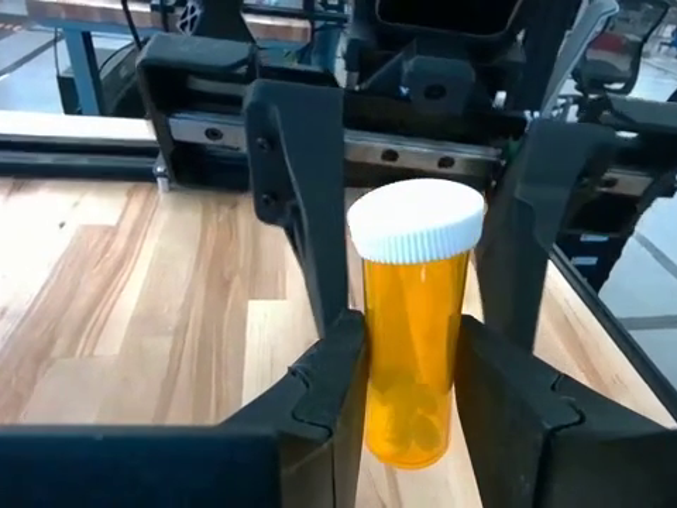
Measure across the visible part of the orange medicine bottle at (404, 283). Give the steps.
True size ≈ 6.5 cm
Edges: (378, 456), (421, 179)
Size in pixels = √((421 − 378)² + (456 − 179)²) = 280 px
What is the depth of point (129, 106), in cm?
176.6
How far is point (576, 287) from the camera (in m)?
0.459
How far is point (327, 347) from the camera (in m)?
0.085
